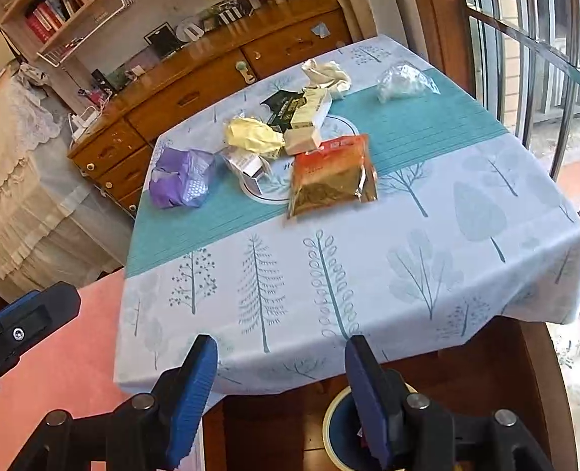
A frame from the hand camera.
Query: Tell me how far into the scene the point at column 147, row 339 sits, measured from the camera. I need it in cm. Just the number.
Result: 41
Query: Find the depth of the point at column 481, row 90. I need it in cm. Just the number.
Result: 70
Query: Less than 28cm from the camera: is that where the point at column 450, row 157 is? Reply YES or NO.
Result: NO
Query: What's the range from the camera to the point at column 147, row 57, in cm? Just the number.
Result: 119
